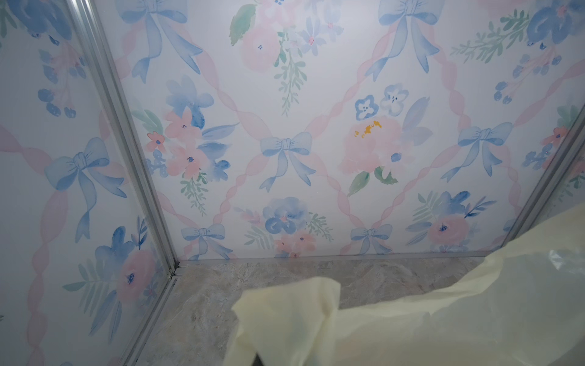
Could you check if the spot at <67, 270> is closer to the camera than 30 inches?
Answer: yep
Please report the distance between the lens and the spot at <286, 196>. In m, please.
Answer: The camera is 0.633 meters from the spot at <286, 196>.
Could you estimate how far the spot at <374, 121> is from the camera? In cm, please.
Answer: That's 54.9 centimeters.
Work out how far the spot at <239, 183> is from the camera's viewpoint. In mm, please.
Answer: Its depth is about 606 millimeters.
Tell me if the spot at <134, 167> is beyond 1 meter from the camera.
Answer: nope
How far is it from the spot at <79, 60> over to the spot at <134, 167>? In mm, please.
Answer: Approximately 230 millimeters.
